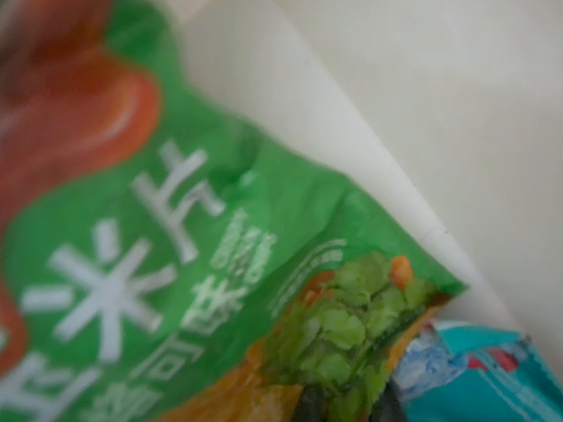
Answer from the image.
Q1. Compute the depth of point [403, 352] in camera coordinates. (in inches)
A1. 3.4in

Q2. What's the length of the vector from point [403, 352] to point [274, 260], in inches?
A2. 1.7in

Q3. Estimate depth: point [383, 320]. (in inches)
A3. 3.5in

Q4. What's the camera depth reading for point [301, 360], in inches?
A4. 3.6in

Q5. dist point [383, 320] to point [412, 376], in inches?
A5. 0.6in

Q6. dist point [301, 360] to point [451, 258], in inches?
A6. 2.0in

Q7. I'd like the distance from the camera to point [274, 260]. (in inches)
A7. 3.5in

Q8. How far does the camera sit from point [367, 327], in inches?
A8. 3.5in

